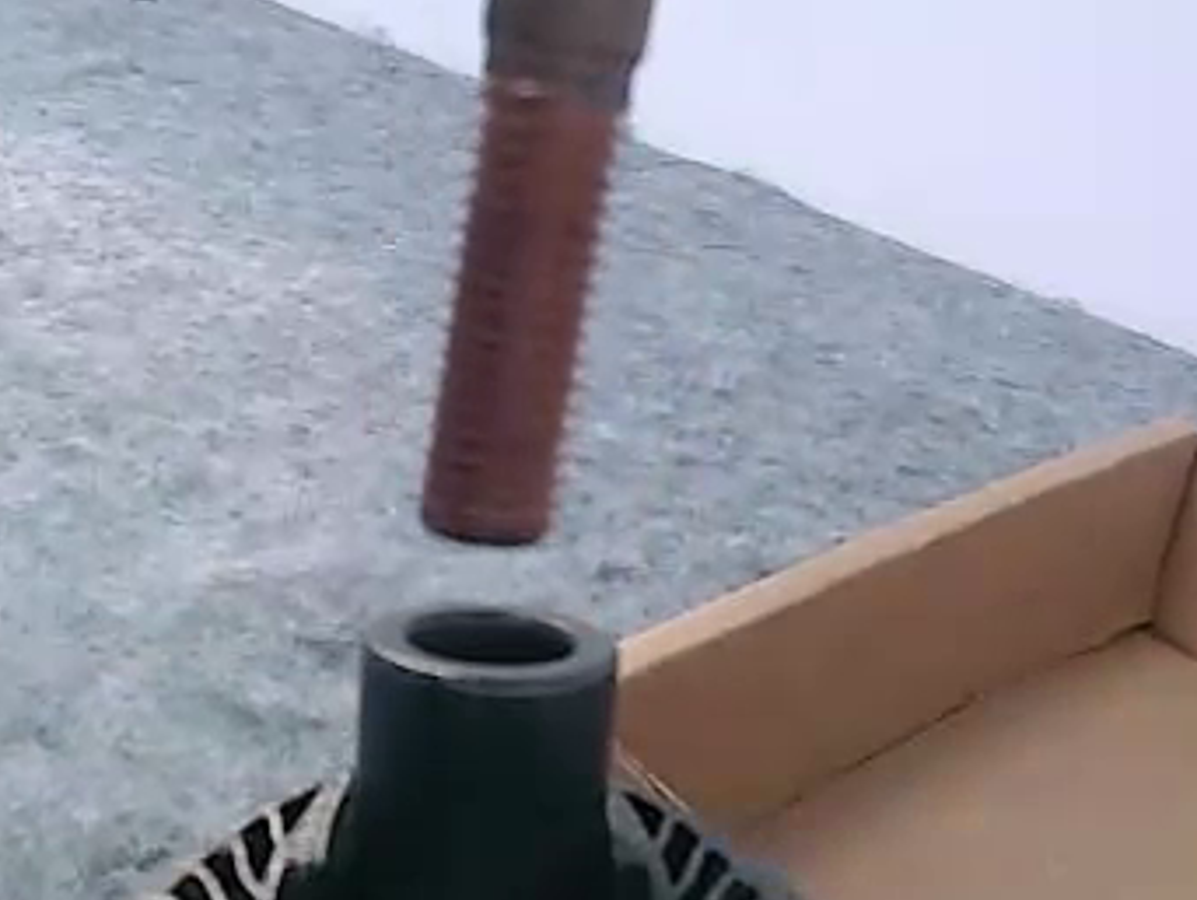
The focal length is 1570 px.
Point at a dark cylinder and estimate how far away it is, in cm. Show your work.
Pixel: (470, 852)
Edges: (337, 872), (610, 877)
Apparent size = √((610 - 337)² + (877 - 872)²) = 273 px
True size ≈ 2.0 cm
Distance = focal length · true size / apparent size = 1570 · 2.0 / 273 = 11.5 cm
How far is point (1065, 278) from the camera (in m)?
0.453
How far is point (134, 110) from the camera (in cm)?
46.1
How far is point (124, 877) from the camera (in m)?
0.197
